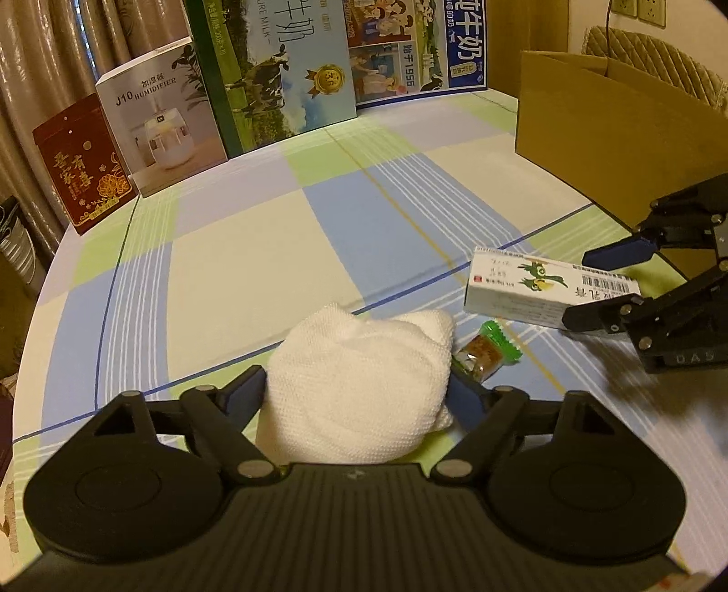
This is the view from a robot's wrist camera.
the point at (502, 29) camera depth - 558 millimetres.
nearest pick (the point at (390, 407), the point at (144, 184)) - The point at (390, 407).
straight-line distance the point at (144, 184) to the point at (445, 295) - 405 millimetres.
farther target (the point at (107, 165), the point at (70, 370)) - The point at (107, 165).
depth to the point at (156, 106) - 324 millimetres.
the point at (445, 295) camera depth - 225 millimetres.
